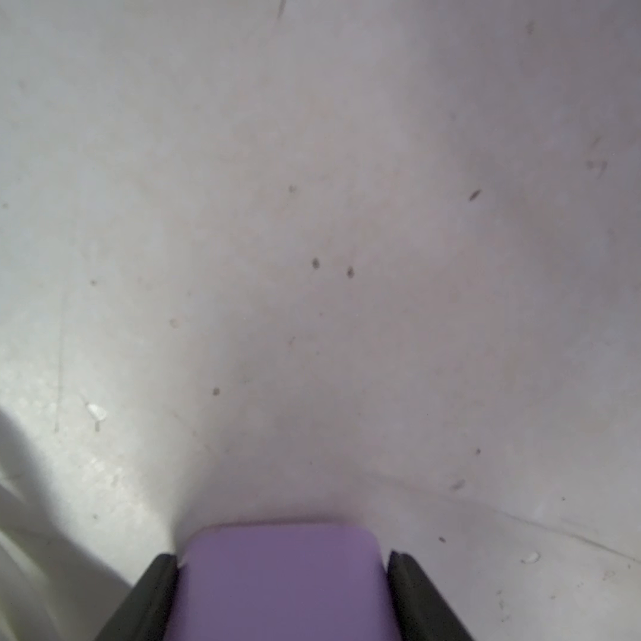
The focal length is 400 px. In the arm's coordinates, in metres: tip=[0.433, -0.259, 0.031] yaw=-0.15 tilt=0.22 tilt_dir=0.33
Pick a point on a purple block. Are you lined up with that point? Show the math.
Purple block: pixel (281, 636)
Going straight down, the gripper lands at: (288, 576)
Error right in the image ≈ -0.005 m
Error up in the image ≈ 0.007 m (as if seen from straight overhead; perspective puts the point's pixel below the landing spot)
Image right, in the arm's axes = (cos(yaw), sin(yaw)) = (cos(-0.15), sin(-0.15)) = (0.989, -0.149)
Image up, in the arm's axes = (-sin(yaw), cos(yaw)) = (0.149, 0.989)
Move = error right × image right + error up × image up = -0.005 × (0.989, -0.149) + 0.007 × (0.149, 0.989) = (-0.004, 0.008) m
Target = tip + move = (0.433, -0.259) + (-0.004, 0.008) = (0.429, -0.251) m
Length of the move = √((-0.004)² + 0.008²) = 0.009 m
Lined up (within 0.02 m)? 0.009 < 0.02, so yes
